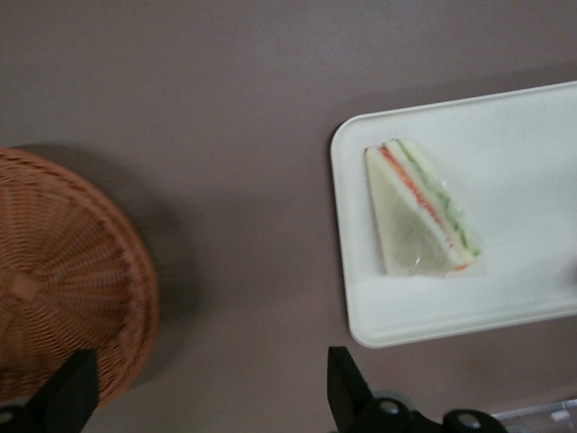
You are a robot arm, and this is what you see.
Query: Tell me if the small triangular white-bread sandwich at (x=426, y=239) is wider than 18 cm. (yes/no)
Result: No.
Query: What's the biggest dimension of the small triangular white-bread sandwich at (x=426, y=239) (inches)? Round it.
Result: About 6 in.
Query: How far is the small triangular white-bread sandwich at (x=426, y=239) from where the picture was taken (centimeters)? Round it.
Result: About 44 cm.
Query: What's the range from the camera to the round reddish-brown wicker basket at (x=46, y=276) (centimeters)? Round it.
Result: About 42 cm.
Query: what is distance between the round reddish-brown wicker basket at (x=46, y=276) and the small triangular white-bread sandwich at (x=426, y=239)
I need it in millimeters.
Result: About 413 mm.
